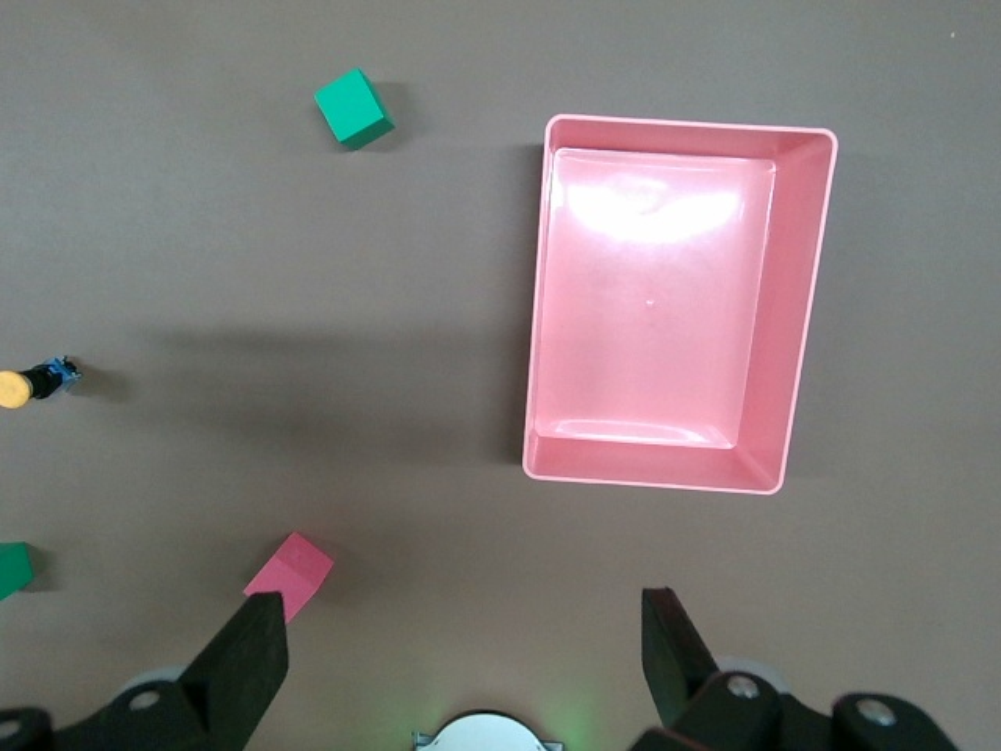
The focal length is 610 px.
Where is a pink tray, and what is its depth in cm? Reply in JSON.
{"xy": [682, 227], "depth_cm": 60.7}
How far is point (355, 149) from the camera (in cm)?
60.5
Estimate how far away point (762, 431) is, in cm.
59.7
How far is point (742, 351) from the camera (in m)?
0.631
